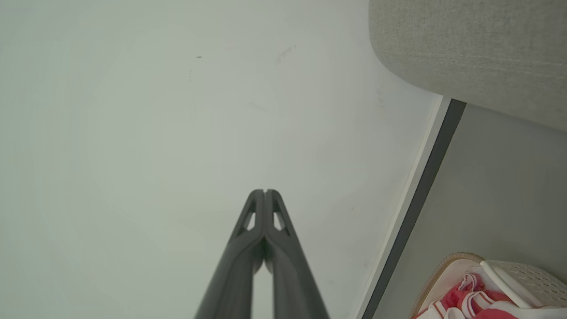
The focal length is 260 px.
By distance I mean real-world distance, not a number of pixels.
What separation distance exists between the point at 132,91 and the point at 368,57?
491 mm

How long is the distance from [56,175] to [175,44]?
0.415 metres

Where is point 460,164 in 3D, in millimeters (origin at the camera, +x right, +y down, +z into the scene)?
(415, 12, 611)

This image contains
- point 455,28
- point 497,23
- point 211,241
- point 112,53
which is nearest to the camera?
point 497,23

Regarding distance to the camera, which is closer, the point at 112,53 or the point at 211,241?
the point at 112,53

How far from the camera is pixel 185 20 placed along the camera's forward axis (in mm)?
477

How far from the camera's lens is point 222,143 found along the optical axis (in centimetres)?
57.2

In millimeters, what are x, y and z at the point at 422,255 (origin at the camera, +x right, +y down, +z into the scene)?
(383, 265, 693)

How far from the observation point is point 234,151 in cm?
58.2

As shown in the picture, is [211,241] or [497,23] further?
[211,241]

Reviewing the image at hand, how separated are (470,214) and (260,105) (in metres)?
0.526

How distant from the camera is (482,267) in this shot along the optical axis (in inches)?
15.01

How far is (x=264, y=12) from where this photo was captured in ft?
1.613

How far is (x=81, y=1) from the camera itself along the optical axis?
0.438 metres

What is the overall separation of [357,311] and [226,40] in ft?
2.988

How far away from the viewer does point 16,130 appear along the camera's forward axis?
49.1cm

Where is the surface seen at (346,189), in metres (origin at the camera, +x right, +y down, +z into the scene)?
(0.160, 0.077, 0.657)

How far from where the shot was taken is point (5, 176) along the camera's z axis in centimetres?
51.8

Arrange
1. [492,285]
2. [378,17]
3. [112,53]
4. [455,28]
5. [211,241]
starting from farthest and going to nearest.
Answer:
[211,241] → [112,53] → [492,285] → [378,17] → [455,28]

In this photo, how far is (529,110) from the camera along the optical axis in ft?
0.682

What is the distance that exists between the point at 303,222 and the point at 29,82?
0.685 metres

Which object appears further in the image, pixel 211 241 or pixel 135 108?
pixel 211 241

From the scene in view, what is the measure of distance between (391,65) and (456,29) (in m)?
0.151
